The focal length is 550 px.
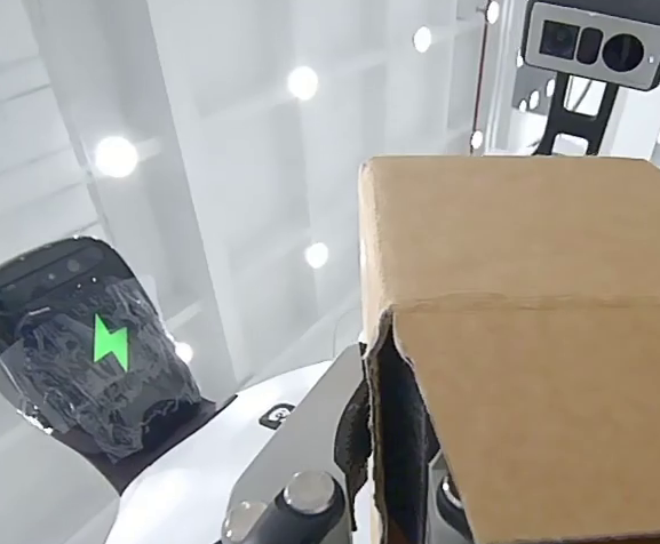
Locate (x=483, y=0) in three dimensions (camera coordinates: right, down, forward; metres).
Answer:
(1.613, -2.902, 6.107)

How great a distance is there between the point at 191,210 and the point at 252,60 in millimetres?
1167

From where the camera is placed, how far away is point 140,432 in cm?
54.6

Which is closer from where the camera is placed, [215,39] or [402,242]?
[402,242]

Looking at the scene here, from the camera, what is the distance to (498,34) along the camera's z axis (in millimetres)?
6275

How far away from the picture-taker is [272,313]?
4.87 meters

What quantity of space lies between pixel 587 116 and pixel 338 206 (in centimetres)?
490.3

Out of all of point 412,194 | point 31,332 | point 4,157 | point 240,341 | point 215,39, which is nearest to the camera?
point 412,194

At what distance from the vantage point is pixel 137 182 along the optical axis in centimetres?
403.2

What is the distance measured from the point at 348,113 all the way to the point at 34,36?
7.818 ft

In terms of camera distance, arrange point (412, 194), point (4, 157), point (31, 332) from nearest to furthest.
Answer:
point (412, 194) → point (31, 332) → point (4, 157)

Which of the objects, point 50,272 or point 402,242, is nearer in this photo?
point 402,242

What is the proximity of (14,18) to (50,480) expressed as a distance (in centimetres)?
281.0

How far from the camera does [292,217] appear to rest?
482.7cm

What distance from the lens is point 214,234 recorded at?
4308 millimetres

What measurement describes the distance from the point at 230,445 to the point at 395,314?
0.39 metres

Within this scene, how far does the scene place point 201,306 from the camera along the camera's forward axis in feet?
14.62

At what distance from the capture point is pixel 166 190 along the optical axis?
4170 mm

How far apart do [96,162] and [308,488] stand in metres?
4.02

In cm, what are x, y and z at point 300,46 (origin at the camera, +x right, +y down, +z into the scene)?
(-23.1, -169.2, 455.0)

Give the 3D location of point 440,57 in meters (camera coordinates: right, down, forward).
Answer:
(1.102, -2.163, 5.826)

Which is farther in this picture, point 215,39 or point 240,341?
point 240,341

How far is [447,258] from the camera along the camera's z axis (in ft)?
0.35
